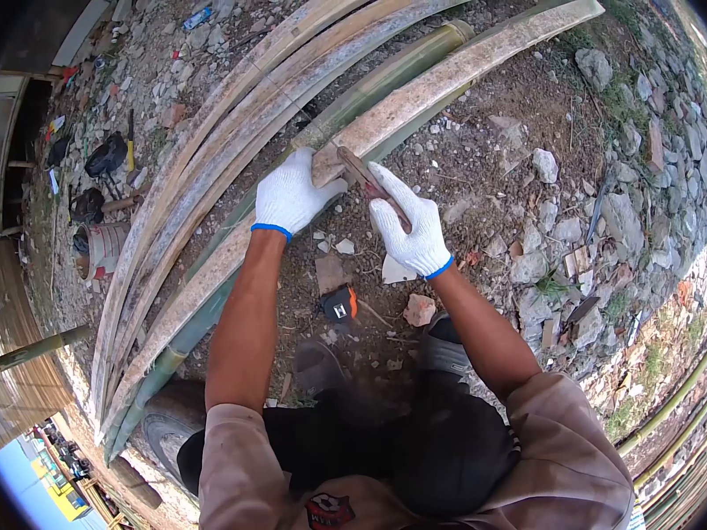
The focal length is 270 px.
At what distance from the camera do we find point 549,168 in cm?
41.3

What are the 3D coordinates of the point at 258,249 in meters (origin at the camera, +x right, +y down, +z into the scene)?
(-0.122, -0.020, 0.336)

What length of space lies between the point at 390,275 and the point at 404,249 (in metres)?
0.213

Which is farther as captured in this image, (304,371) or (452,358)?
(304,371)

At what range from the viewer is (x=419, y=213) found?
0.317 m

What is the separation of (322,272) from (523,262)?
41.5cm

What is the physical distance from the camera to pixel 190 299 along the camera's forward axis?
0.466 meters

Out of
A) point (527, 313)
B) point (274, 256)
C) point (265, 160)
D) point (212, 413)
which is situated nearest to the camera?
point (212, 413)

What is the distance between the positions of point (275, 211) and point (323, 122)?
20.5 centimetres

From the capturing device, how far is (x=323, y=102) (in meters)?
0.516

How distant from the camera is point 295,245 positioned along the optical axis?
0.554 m

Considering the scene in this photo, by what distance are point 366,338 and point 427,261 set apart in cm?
29.7

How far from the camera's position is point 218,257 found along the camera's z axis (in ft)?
1.439

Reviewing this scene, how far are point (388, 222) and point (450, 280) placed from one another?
0.120 m

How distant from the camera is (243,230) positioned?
0.423 meters

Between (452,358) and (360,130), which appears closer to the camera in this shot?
(360,130)

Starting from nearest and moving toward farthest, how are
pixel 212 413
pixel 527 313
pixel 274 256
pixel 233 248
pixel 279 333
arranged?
pixel 212 413 < pixel 274 256 < pixel 233 248 < pixel 527 313 < pixel 279 333

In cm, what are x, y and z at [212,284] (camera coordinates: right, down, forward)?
(-26.1, 3.6, 45.3)

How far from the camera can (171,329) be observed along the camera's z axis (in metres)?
0.492

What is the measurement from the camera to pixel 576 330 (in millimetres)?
468

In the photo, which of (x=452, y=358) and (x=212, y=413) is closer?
(x=212, y=413)

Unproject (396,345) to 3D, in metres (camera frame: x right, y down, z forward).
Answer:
(0.092, 0.176, 0.571)

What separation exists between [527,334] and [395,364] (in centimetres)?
30.8
